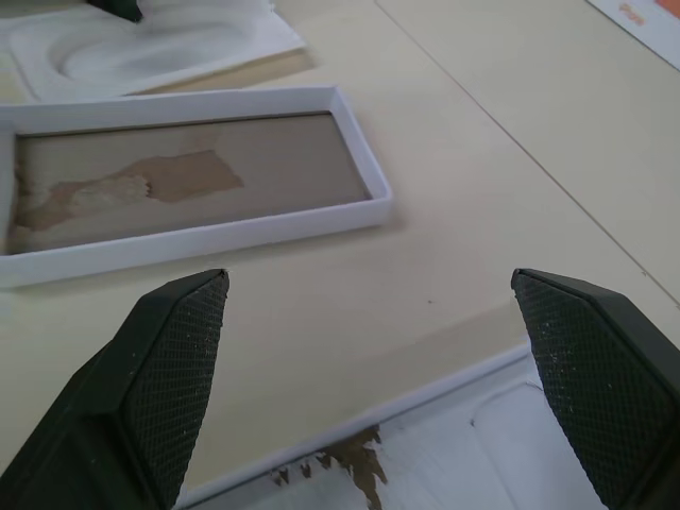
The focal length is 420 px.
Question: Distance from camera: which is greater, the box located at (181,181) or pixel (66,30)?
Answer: pixel (66,30)

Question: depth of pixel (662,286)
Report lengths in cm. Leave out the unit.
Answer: 23.0

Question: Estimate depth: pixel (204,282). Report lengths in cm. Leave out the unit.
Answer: 8.6

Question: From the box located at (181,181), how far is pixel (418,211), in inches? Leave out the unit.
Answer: 5.0

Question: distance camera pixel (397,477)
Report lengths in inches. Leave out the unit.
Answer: 6.0

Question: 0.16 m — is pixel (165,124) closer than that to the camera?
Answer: no

